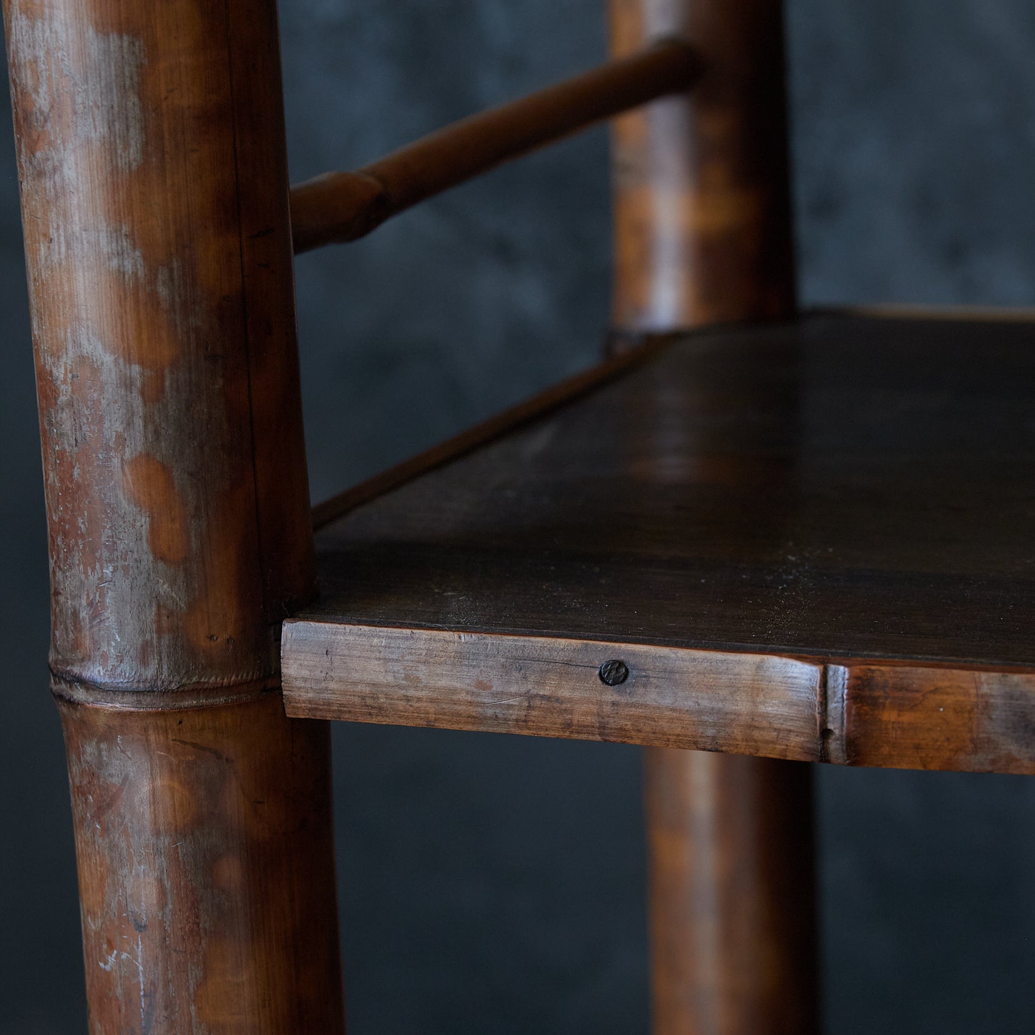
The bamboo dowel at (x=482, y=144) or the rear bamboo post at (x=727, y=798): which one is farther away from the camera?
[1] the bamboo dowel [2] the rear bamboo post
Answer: [2] the rear bamboo post
